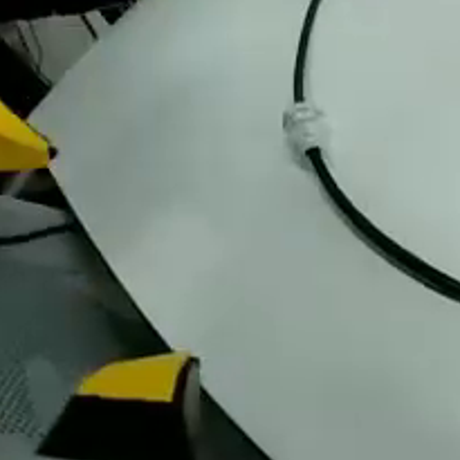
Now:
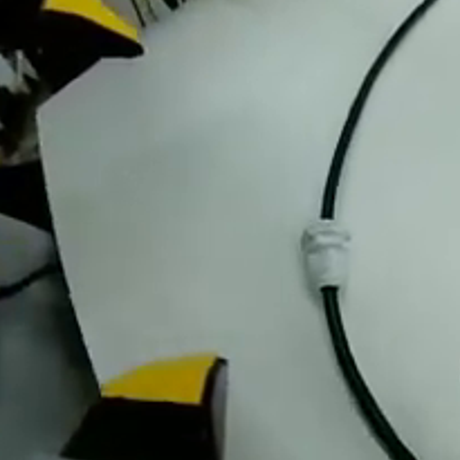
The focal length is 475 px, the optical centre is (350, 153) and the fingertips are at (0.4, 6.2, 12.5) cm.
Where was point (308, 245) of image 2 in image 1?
[288, 124]
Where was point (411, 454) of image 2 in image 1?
[412, 254]
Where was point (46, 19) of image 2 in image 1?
out of view
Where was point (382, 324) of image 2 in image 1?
[361, 167]
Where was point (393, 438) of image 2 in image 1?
[394, 247]
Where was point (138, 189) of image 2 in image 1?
[134, 144]
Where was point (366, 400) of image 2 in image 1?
[365, 225]
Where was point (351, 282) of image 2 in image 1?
[331, 145]
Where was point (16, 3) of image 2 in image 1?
out of view
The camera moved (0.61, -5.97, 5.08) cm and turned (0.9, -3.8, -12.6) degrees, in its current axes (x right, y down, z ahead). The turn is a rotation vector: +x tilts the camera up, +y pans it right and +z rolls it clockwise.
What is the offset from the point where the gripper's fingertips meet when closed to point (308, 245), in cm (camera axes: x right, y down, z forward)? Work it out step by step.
Same point in image 1: (288, 124)
Lens distortion: small
With the camera's turn undone = (288, 124) rotated by (-0.9, 3.8, 12.6) degrees = (327, 122)
Shift in y = 122 − 245 = -123 px
Pixels from centre = 122 − 153 = -31 px
Depth = (focal length × move down − pixels from centre × move ahead) ÷ shift = (475 × (-5.97) − (-31) × 5.08) ÷ (-123) = (-2835.75 − (-157.48)) ÷ (-123) = -2678.27 ÷ (-123) = 21.8 cm
Right of the camera = (x − centre x) × depth ÷ focal length = (308 − 350) × 21.8 ÷ 475 = -1.9 cm
Down from the camera = (y − centre y) × depth ÷ focal length = (245 − 153) × 21.8 ÷ 475 = 4.2 cm
Offset = (right, down, depth) − fingertips = (-1.9, 4.2, 21.8) − (0.4, 6.2, 12.5) = (-2.3, -2.0, 9.3) cm
If I closed now, would that point be between the fingertips? no
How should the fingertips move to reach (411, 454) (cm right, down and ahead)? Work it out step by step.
Same point in image 1: (412, 254)
Lens distortion: too large to triangulate
Depth by eye ≈ 15.4 cm
Right of the camera ≈ 2.3 cm
Down from the camera ≈ 11.5 cm
Offset = (right, down, depth) − fingertips = (2.3, 11.5, 15.4) − (0.4, 6.2, 12.5) = (1.9, 5.3, 2.9) cm
If I closed now, would that point be between the fingertips? no
